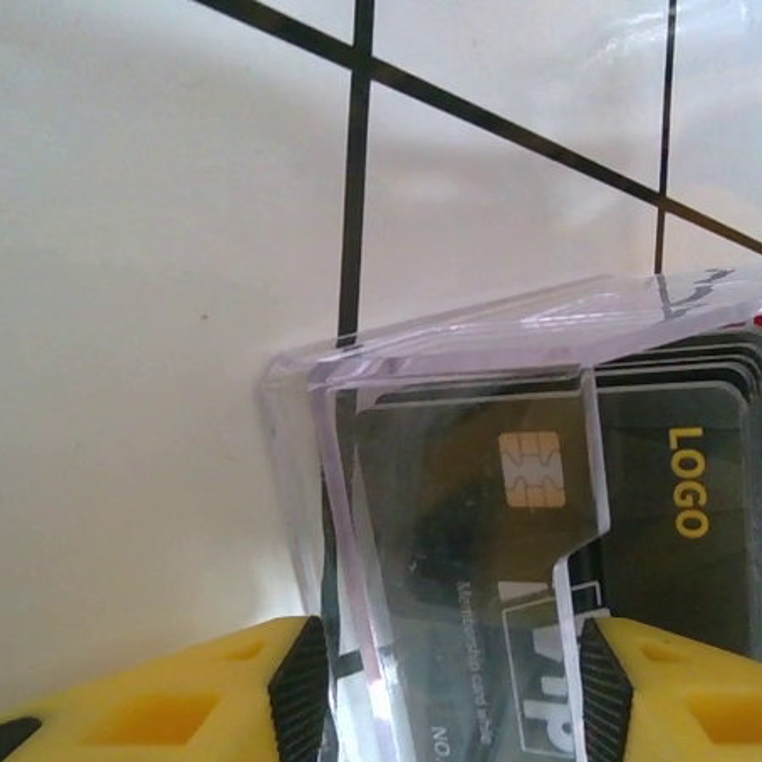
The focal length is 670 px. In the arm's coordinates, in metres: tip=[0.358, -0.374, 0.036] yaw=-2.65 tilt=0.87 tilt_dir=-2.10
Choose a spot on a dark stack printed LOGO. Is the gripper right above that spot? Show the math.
Dark stack printed LOGO: at (647, 506)
Where the gripper would land: (380, 619)
Error right in the image ≈ 0.013 m
Error up in the image ≈ 0.022 m
Image right, in the arm's axes = (cos(yaw), sin(yaw)) = (cos(-2.65), sin(-2.65)) = (-0.882, -0.472)
Image up, in the arm's axes = (-sin(yaw), cos(yaw)) = (0.472, -0.882)
Move = error right × image right + error up × image up = 0.013 × (-0.882, -0.472) + 0.022 × (0.472, -0.882) = (-0.001, -0.026) m
Goal = tip + move = (0.358, -0.374) + (-0.001, -0.026) = (0.357, -0.400) m
Distance to move = √((-0.001)² + (-0.026)²) = 0.026 m
Lined up (within 0.02 m)? 0.026 ≥ 0.02, so no
